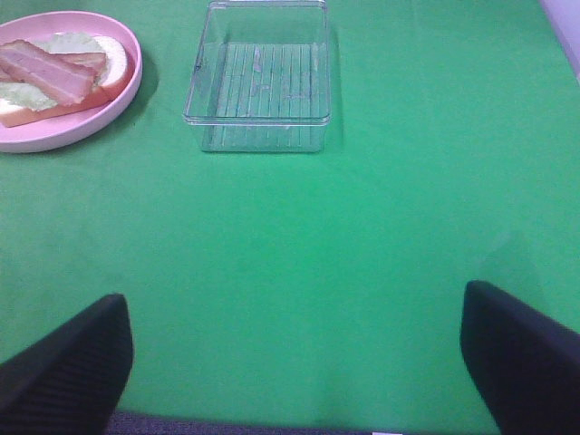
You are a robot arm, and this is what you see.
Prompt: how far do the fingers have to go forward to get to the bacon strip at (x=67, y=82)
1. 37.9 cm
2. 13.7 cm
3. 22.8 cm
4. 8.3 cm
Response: 1

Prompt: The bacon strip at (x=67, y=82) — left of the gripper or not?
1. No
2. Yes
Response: 2

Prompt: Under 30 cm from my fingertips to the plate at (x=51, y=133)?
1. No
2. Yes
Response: 1

